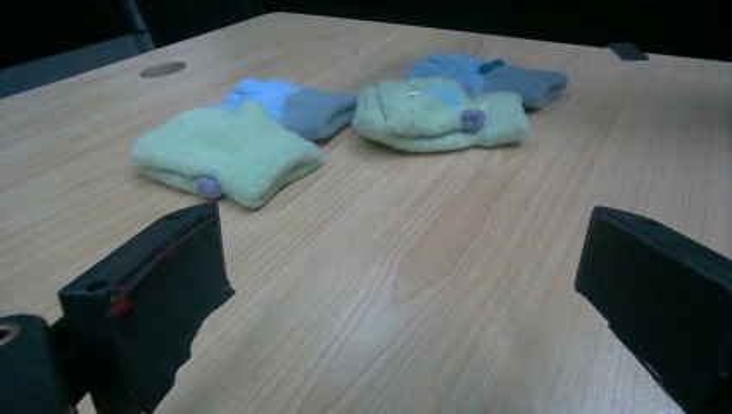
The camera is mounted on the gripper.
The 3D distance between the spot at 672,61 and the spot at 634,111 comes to 12.9 cm.
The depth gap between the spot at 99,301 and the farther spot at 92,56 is 134.5 cm.
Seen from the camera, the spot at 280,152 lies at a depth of 22.1 cm.
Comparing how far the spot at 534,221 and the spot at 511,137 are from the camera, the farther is the spot at 511,137.
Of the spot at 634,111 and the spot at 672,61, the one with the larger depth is the spot at 672,61.
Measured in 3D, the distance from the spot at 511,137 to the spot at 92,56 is 170.2 cm.
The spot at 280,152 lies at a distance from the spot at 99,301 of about 17.0 cm.
